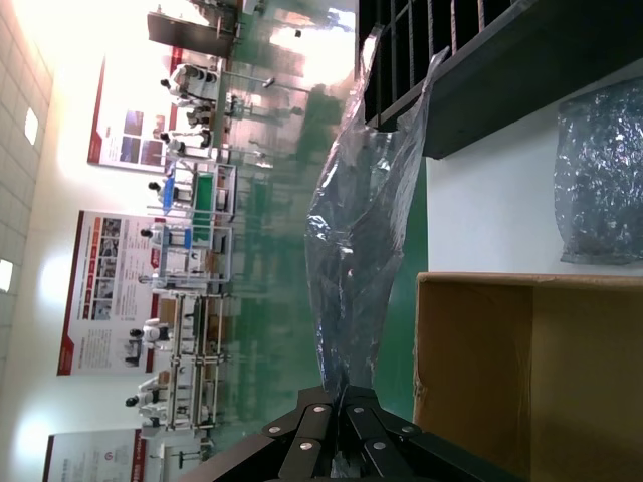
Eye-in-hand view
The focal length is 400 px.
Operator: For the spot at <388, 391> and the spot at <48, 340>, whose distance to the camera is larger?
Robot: The spot at <48, 340>
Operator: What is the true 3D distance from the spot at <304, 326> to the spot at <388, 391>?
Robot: ~1.14 metres
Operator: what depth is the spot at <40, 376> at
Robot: ~5.56 metres
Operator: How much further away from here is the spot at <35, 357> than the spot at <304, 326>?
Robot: ~2.46 metres
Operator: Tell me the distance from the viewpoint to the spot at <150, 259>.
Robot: ~6.12 metres
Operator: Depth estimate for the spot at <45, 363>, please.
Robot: ~5.56 metres
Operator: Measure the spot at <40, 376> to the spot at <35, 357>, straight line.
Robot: ~0.27 metres
